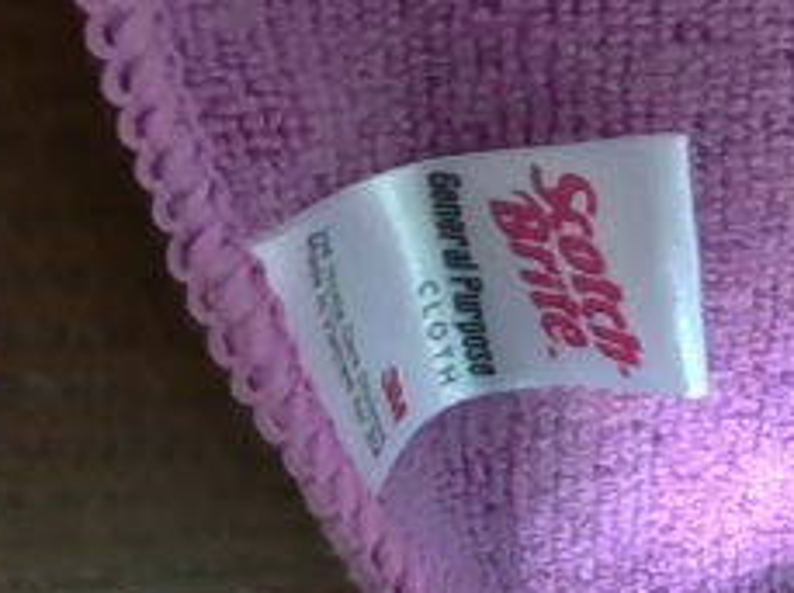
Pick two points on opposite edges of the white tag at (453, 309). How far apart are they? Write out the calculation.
Real size ≈ 3.0 cm
Edges: (300, 354), (700, 237)
Size in pixels = √((700 − 300)² + (354 − 237)²) = 417 px
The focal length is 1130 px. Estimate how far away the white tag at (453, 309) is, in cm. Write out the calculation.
Distance = focal length × real size ÷ size in pixels = 1130 × 3.0 ÷ 417 = 8.1 cm
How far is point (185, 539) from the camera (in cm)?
9.2
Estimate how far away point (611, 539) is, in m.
0.101
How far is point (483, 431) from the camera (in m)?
0.093
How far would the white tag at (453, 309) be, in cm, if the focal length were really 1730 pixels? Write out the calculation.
Distance = focal length × real size ÷ size in pixels = 1730 × 3.0 ÷ 417 = 12.4 cm
